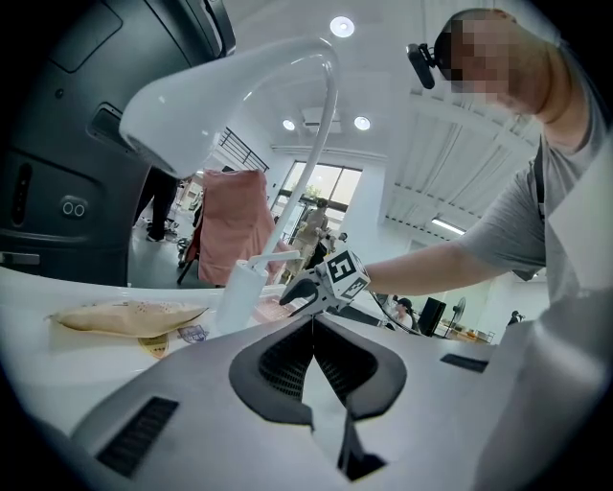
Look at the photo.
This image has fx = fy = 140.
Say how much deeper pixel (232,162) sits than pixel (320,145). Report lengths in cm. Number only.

464

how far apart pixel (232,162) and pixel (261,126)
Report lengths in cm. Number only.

213

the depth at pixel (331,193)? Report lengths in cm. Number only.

542

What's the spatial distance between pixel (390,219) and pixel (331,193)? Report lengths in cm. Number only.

239

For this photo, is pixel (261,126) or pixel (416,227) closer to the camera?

pixel (416,227)

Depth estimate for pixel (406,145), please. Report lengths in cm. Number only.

142

